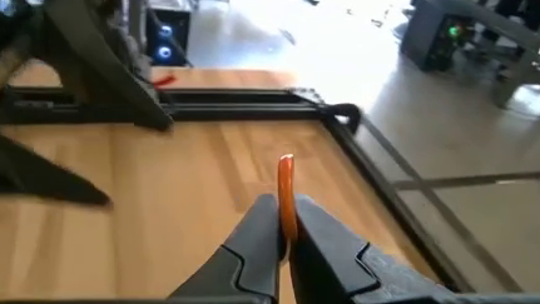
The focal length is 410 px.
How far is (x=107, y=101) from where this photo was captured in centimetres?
19.9

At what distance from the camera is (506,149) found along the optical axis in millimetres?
2613

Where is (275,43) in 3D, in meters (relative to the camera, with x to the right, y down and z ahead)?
(0.036, -0.865, 3.242)

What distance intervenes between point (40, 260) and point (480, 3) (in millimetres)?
3748

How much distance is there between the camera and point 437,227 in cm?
188.3

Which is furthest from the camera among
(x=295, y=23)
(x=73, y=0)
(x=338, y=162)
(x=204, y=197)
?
(x=295, y=23)

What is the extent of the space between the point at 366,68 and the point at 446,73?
78.8cm

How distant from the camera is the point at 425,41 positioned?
10.947ft

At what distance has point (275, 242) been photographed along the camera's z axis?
8.0cm

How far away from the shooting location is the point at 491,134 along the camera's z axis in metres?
2.734

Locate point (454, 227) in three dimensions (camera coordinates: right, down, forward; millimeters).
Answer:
(840, 343, 1905)

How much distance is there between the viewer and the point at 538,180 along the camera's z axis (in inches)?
93.96

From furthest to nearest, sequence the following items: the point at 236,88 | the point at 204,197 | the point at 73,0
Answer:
the point at 236,88, the point at 204,197, the point at 73,0

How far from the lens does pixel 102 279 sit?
1.279ft

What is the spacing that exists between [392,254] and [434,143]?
85.02 inches

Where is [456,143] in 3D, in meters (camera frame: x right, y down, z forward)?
(1.138, -0.055, 2.542)

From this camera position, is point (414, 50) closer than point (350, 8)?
Yes

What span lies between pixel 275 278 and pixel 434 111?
3002 mm

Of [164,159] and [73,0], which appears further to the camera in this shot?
[164,159]

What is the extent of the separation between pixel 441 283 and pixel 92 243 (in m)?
0.391

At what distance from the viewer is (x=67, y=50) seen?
7.41 inches

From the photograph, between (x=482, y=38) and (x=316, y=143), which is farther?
(x=482, y=38)

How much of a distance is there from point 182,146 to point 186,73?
0.700 feet
